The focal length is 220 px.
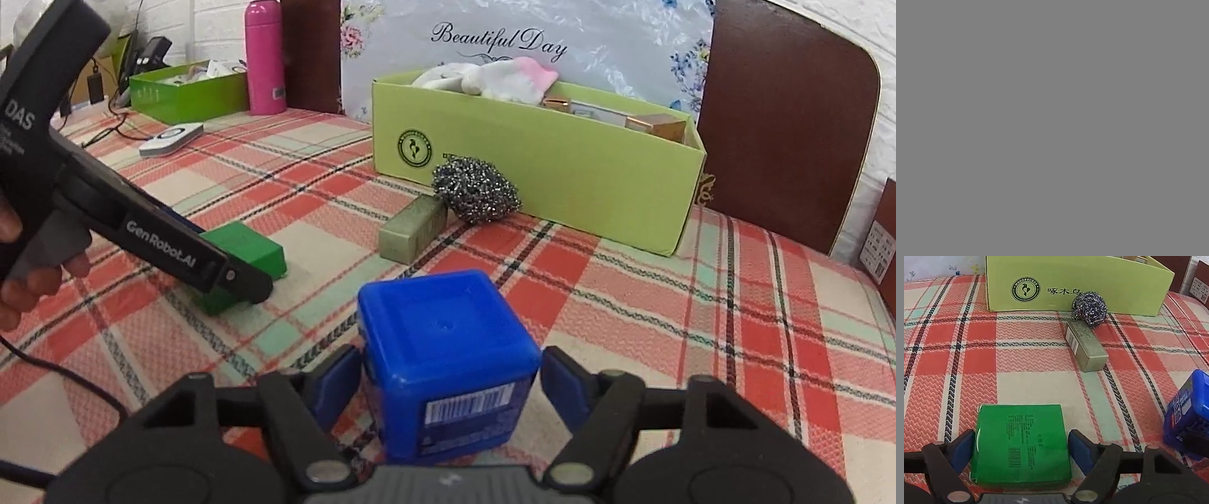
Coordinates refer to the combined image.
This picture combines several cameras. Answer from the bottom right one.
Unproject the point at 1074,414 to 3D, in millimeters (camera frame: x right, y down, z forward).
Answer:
(15, 29, 182)

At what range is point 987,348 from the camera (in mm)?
217

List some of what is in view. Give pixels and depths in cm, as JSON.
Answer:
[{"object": "green packet", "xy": [1022, 446], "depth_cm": 13.0}, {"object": "scrubber", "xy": [1089, 308], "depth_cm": 22.5}, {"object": "cardboard box", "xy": [1083, 283], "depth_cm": 25.9}]

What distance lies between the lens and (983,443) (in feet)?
0.42

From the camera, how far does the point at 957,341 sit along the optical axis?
0.710 feet

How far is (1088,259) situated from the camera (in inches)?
9.09

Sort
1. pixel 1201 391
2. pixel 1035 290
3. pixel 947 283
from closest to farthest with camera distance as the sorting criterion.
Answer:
1. pixel 1201 391
2. pixel 1035 290
3. pixel 947 283

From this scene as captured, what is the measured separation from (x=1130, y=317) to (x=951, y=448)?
0.30m

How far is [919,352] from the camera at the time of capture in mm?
197

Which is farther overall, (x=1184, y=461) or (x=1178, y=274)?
(x=1178, y=274)

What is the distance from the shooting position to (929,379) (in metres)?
0.18

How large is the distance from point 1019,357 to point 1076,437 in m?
0.11

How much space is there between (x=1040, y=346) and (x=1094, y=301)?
7.8 centimetres

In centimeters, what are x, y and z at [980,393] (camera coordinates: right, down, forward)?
(-6.6, 1.2, 18.0)

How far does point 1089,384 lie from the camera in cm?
20.8

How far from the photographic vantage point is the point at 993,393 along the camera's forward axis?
18.3cm

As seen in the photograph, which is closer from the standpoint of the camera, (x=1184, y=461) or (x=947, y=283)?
(x=1184, y=461)

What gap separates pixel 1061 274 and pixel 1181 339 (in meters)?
0.23
